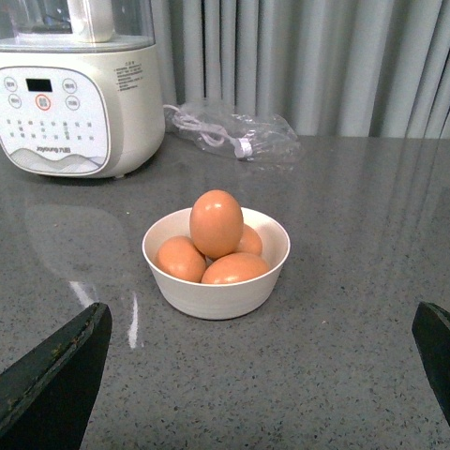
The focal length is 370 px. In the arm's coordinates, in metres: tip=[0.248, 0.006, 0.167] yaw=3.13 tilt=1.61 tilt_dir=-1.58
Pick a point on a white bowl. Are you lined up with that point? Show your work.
White bowl: at (217, 301)
Spot straight below the gripper: below the image
Gap right in the image ≈ -0.017 m
Gap up in the image ≈ 0.134 m
Image right, in the arm's axes = (cos(yaw), sin(yaw)) = (cos(3.13), sin(3.13)) = (-1.000, 0.012)
Image up, in the arm's axes = (-sin(yaw), cos(yaw)) = (-0.012, -1.000)
Move = gap right · image right + gap up · image up = -0.017 · (-1.000, 0.012) + 0.134 · (-0.012, -1.000) = (0.015, -0.134) m
New position = tip + move = (0.248, 0.006) + (0.015, -0.134) = (0.263, -0.128) m
Length of the move = √(0.015² + (-0.134)²) = 0.135 m
Lined up (within 0.02 m)? 0.135 ≥ 0.02, so no
